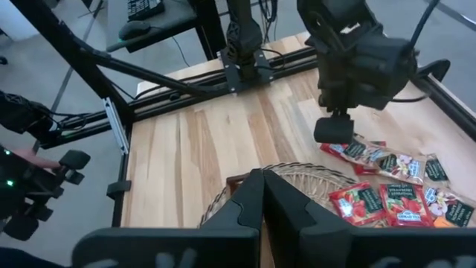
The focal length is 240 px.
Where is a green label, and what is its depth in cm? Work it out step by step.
Position in the image: (367, 194)
Edge pixels: (364, 189), (377, 210)
Size in pixels = sqrt((377 - 364)^2 + (210 - 189)^2) = 25 px
Actual size: about 4.1 cm
Distance from the camera = focal length * actual size / size in pixels = 240 * 4.1 / 25 = 39.4 cm
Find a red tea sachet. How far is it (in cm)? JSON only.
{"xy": [405, 207], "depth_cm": 40.3}
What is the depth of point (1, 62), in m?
3.141
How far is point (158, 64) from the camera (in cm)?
238.1
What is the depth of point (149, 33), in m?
0.887
